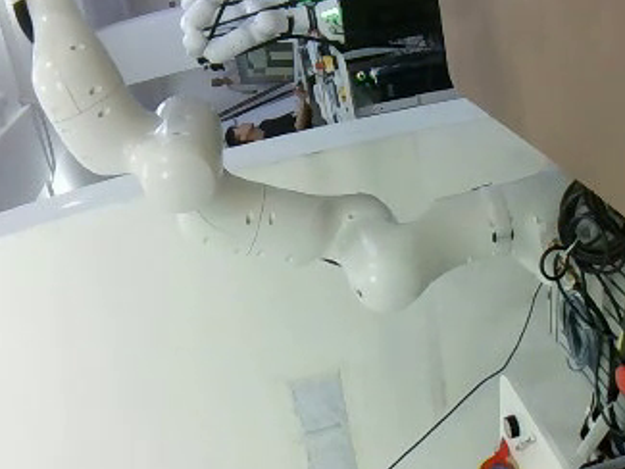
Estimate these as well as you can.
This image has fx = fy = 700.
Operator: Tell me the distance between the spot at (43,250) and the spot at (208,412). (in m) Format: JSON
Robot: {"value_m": 0.84}
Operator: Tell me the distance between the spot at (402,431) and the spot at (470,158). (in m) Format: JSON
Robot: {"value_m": 1.13}
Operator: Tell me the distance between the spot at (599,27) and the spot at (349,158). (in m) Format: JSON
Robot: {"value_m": 1.47}
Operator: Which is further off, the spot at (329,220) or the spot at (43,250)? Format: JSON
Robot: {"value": "spot at (43,250)"}
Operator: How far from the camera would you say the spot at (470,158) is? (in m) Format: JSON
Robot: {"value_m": 2.13}
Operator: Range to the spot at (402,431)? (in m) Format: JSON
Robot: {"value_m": 2.61}
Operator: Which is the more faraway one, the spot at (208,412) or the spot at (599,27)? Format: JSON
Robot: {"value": "spot at (208,412)"}
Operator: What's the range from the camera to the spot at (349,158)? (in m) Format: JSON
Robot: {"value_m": 2.09}
